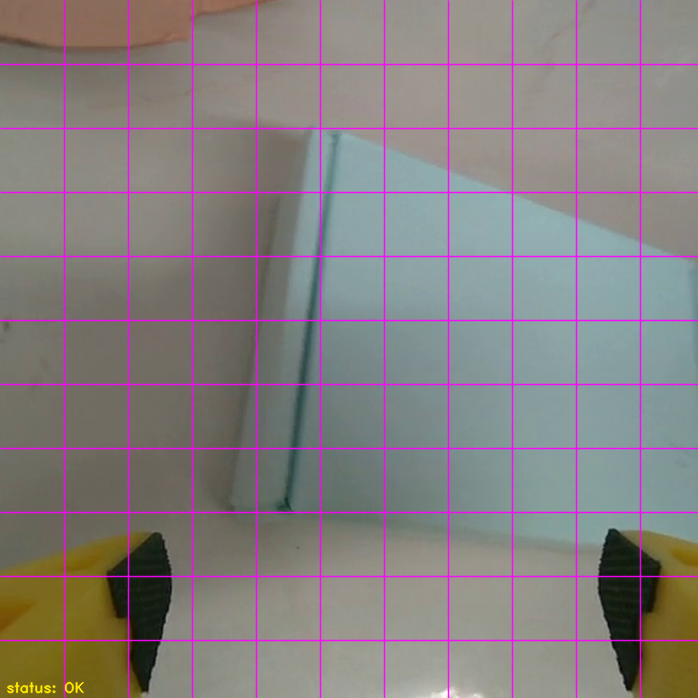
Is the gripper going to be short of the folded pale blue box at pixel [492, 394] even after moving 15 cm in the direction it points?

nope

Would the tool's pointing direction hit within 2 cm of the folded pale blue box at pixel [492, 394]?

nope

